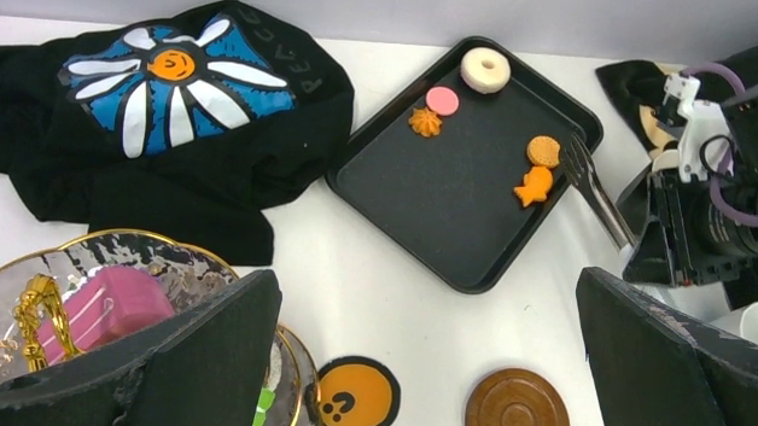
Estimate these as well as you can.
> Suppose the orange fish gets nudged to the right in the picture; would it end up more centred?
no
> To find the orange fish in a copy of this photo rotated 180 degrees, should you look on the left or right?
left
